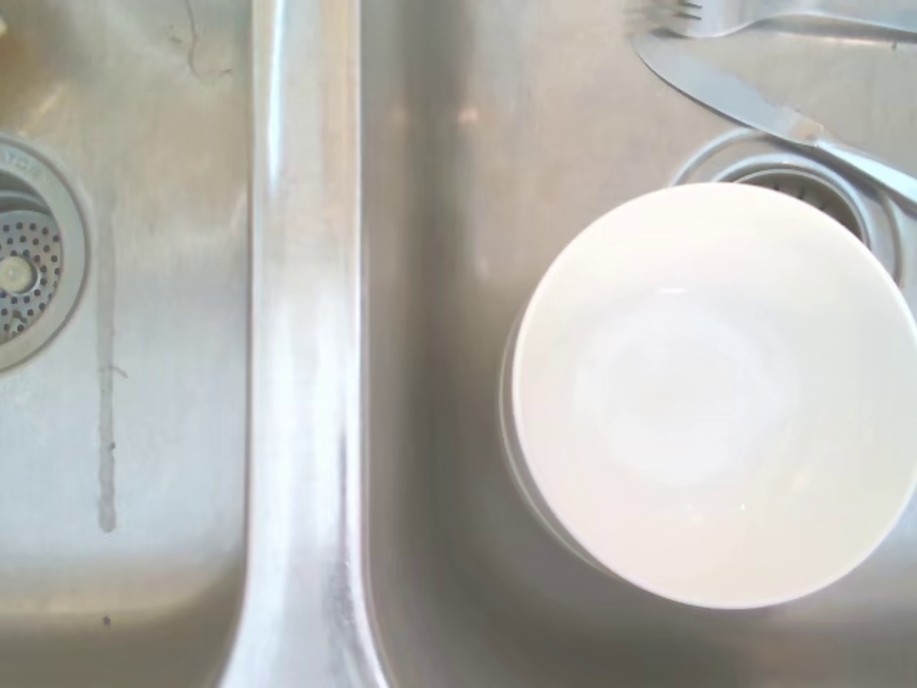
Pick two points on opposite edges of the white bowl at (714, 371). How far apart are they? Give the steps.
Real size ≈ 15.1 cm
Opposite edges: (712, 185), (712, 607)
Size in the image = 607 − 185 = 422 px
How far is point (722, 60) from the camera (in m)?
0.42
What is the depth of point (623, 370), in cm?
34.2
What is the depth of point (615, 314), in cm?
33.9
